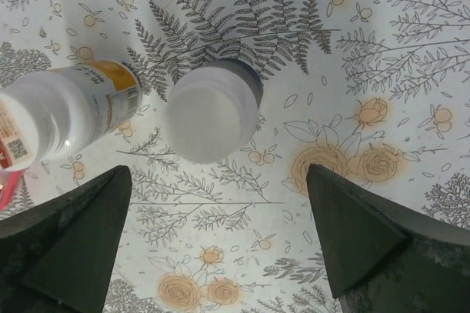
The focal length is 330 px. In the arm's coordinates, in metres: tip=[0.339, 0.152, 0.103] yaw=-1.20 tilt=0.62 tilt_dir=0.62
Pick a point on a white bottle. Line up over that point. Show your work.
White bottle: pixel (36, 120)
Spot straight below the gripper: (223, 162)
Error right in the picture ≈ -0.084 m
Error up in the picture ≈ 0.024 m
Picture right, in the arm's axes = (cos(yaw), sin(yaw)) = (cos(-1.20), sin(-1.20)) = (0.362, -0.932)
Picture up, in the arm's axes = (-sin(yaw), cos(yaw)) = (0.932, 0.362)
Move = error right × picture right + error up × picture up = -0.084 × (0.362, -0.932) + 0.024 × (0.932, 0.362) = (-0.008, 0.087) m
New position = tip + move = (0.339, 0.152) + (-0.008, 0.087) = (0.331, 0.239) m
Distance to move = √((-0.008)² + 0.087²) = 0.087 m
Already lined up (within 0.02 m)? 0.087 ≥ 0.02, so no
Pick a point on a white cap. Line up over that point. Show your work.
White cap: pixel (211, 112)
Spot straight below the gripper: (223, 162)
Error right in the picture ≈ -0.005 m
Error up in the picture ≈ 0.026 m
Picture right, in the arm's axes = (cos(yaw), sin(yaw)) = (cos(-1.20), sin(-1.20)) = (0.362, -0.932)
Picture up, in the arm's axes = (-sin(yaw), cos(yaw)) = (0.932, 0.362)
Move = error right × picture right + error up × picture up = -0.005 × (0.362, -0.932) + 0.026 × (0.932, 0.362) = (0.022, 0.014) m
New position = tip + move = (0.339, 0.152) + (0.022, 0.014) = (0.361, 0.166) m
Distance to move = √(0.022² + 0.014²) = 0.026 m
Already lined up (within 0.02 m)? 0.026 ≥ 0.02, so no
